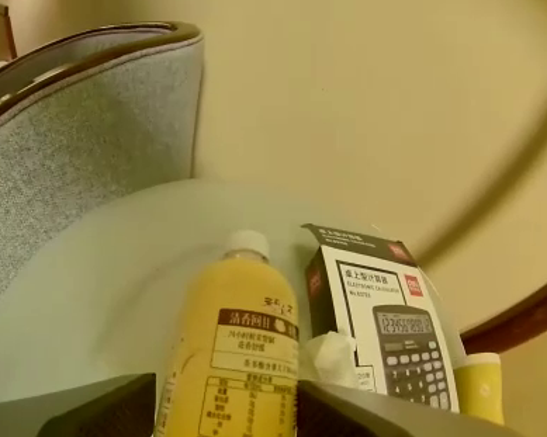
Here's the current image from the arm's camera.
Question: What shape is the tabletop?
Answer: Round

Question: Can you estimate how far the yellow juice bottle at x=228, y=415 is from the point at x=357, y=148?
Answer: About 54.2 cm.

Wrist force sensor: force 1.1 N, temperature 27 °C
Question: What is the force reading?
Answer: The force reading is 1.1 N.

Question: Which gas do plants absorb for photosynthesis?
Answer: Carbon dioxide

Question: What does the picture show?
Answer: A gripper is around a yellow drink bottle on a round table, next to a calculator box and a crumpled white item.

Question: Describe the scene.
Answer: A yellow bottle with a white cap and a brown label stands on a pale round table, between the dark fingers of a gripper. To its right are a crumpled white item, a calculator box and something yellow. A grey padded chair is on the left, in front of a plain cream-coloured wall.

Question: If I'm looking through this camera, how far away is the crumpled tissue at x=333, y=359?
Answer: About 10.7 cm.

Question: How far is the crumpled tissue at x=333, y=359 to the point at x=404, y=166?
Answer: About 49.1 cm.

